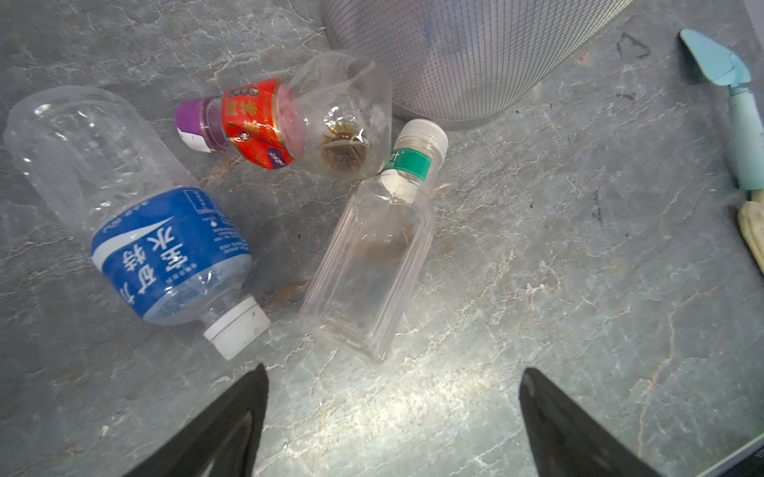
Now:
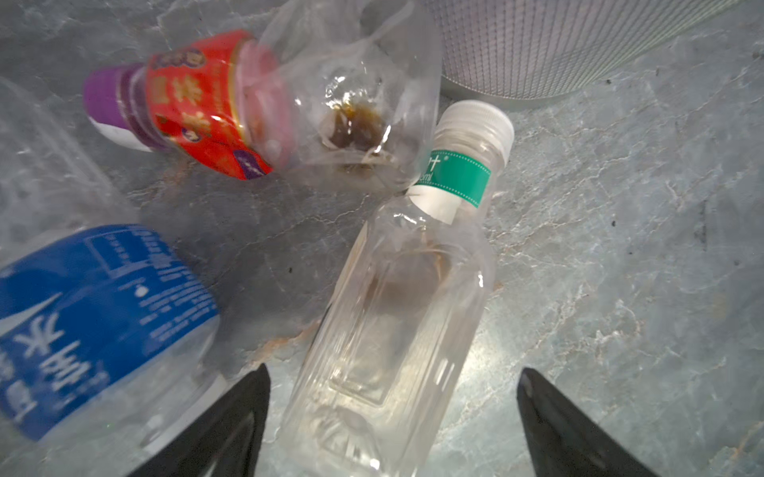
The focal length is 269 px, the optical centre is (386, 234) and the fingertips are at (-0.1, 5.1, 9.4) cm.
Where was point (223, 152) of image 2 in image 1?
[260, 149]
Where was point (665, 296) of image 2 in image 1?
[576, 258]
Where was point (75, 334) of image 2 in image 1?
[180, 240]
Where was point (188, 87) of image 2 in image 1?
[249, 106]
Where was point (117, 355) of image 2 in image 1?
[202, 255]
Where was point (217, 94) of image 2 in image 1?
[265, 111]
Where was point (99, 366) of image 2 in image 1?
[192, 260]
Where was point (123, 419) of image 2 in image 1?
[196, 304]
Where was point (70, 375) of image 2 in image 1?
[176, 263]
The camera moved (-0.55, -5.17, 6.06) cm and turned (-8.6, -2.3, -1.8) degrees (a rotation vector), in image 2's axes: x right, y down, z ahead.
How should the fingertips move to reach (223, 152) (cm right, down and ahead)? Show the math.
Match in image 1: (260, 149)
Lens distortion: small
Corrected for the turn = (260, 149) rotated by (8.6, 2.3, 1.8) degrees = (269, 100)
Parallax in y = 100 − 152 = -52 px
Pixels from centre = 100 − 234 = -134 px
Depth = (focal length × move down − pixels from centre × move ahead) ÷ parallax = (269 × (-5.17) − (-134) × 6.06) ÷ (-52) = (-1390.73 − (-812.04)) ÷ (-52) = -578.69 ÷ (-52) = 11.1 cm
Right of the camera ≈ -6.8 cm
Down from the camera ≈ -3.2 cm
Offset = (right, down, depth) − fingertips = (-6.8, -3.2, 11.1) − (-0.1, 5.1, 9.4) = (-6.7, -8.3, 1.7) cm
Is that point where the fingertips would close? no
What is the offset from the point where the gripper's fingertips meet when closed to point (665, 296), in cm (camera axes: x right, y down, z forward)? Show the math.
Match in image 1: (576, 258)
Lens distortion: small
Corrected for the turn = (576, 258) rotated by (8.6, 2.3, 1.8) degrees = (592, 224)
Parallax in x = 592 − 665 = -73 px
Pixels from centre = 592 − 386 = 206 px
Depth = (focal length × move right − pixels from centre × move ahead) ÷ parallax = (269 × (-0.55) − 206 × 6.06) ÷ (-73) = (-147.95 − 1248.36) ÷ (-73) = -1396.31 ÷ (-73) = 19.1 cm
Right of the camera ≈ 19.8 cm
Down from the camera ≈ 4.1 cm
Offset = (right, down, depth) − fingertips = (19.8, 4.1, 19.1) − (-0.1, 5.1, 9.4) = (19.9, -1.0, 9.7) cm
Is that point where the fingertips would close? no
